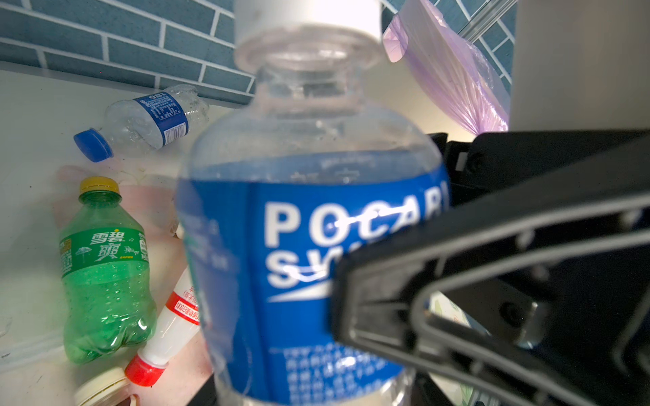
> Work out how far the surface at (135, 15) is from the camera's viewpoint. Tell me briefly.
Depth: 29 cm.
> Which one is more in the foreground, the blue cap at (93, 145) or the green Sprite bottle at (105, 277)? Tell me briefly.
Going with the green Sprite bottle.
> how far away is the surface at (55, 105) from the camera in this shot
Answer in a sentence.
The surface at (55, 105) sits about 28 cm away.
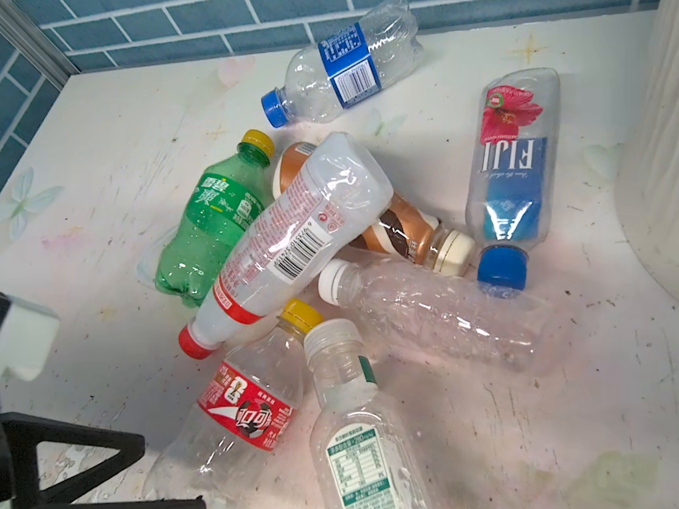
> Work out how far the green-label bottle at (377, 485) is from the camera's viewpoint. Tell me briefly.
Depth: 21 cm.
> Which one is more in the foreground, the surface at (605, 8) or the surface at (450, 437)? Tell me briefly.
Going with the surface at (450, 437).
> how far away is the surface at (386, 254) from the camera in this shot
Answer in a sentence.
The surface at (386, 254) sits about 32 cm away.
